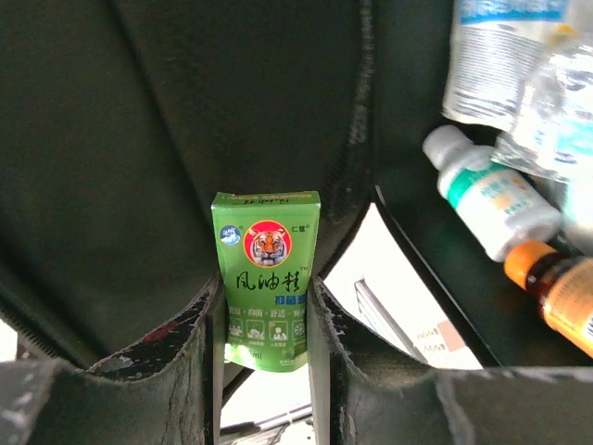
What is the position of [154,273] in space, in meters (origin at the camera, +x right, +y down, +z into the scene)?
(-0.080, 0.029, 0.222)

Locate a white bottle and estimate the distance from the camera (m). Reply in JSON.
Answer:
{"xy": [491, 196], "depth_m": 0.242}

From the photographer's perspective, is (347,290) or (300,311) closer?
(300,311)

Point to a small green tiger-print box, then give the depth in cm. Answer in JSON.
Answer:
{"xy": [267, 273], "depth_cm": 13.0}

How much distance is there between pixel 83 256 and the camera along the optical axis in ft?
0.617

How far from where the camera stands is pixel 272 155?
24.3cm

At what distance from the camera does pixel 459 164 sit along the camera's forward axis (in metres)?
0.262

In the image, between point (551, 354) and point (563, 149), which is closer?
point (563, 149)

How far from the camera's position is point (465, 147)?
267 millimetres

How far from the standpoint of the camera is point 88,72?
150 mm

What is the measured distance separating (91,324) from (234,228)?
128 mm

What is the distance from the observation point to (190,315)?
99 millimetres

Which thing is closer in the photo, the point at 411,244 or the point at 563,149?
the point at 563,149

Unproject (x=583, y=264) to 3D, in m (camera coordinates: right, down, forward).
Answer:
(0.141, 0.021, 0.201)

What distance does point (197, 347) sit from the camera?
3.24 inches

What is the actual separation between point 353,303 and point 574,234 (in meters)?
0.683

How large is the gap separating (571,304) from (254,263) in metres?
0.162

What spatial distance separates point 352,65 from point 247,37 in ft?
0.229

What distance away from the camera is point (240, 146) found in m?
0.225
